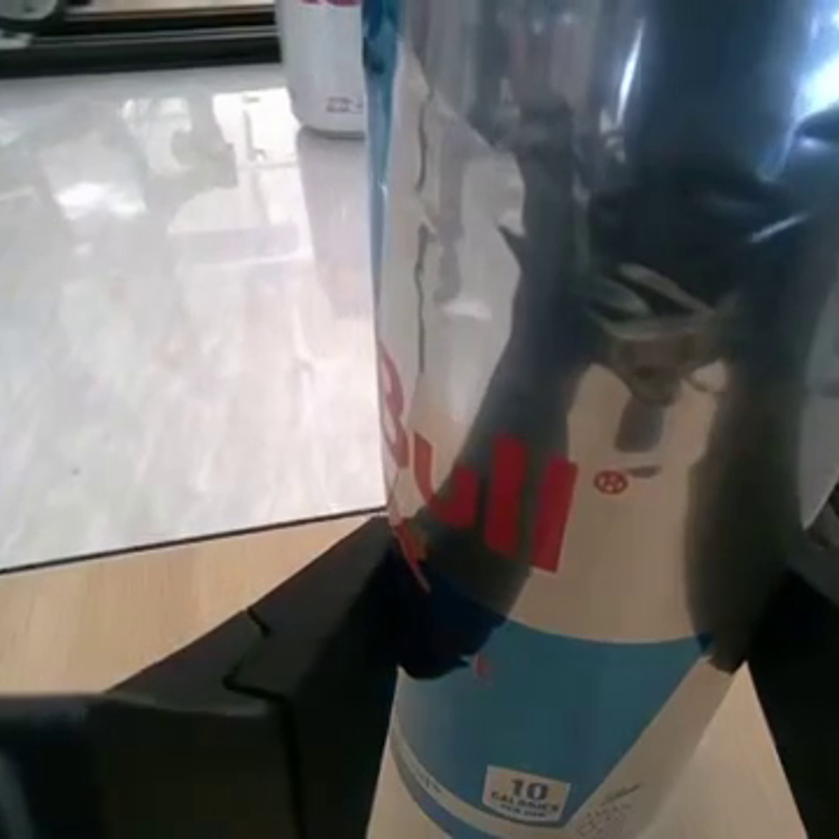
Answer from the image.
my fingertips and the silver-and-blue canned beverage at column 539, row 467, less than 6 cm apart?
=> Yes.
